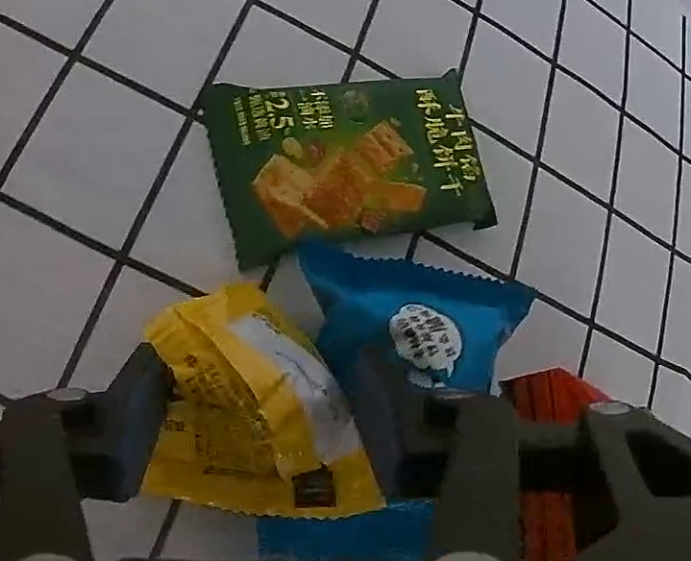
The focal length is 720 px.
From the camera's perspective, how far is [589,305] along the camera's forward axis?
0.798ft

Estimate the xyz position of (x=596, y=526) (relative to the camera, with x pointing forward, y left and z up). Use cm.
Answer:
(7.9, -3.0, -3.0)

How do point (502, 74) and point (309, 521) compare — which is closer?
point (309, 521)

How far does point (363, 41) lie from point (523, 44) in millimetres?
71

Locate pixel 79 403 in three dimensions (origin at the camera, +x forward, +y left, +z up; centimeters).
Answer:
(9.9, 3.8, -1.9)

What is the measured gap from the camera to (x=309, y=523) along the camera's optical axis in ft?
0.53

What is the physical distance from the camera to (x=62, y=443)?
8.6 centimetres

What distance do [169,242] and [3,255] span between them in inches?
1.72

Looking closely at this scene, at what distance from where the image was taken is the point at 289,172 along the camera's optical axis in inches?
7.57

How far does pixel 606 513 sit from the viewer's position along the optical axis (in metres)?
0.08

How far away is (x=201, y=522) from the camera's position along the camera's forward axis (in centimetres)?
17.3

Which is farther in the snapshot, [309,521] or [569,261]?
[569,261]

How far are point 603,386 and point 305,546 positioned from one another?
0.414ft

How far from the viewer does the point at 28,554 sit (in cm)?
6.2

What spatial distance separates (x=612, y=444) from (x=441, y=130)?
0.14 m

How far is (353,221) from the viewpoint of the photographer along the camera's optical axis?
19.7cm

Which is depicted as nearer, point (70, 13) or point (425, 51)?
point (70, 13)

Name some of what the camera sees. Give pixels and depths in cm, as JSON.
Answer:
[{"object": "blue packet", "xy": [421, 328], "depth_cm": 17.1}, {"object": "green cracker packet", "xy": [349, 169], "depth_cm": 19.9}, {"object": "yellow snack packet", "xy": [253, 400], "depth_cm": 14.0}]
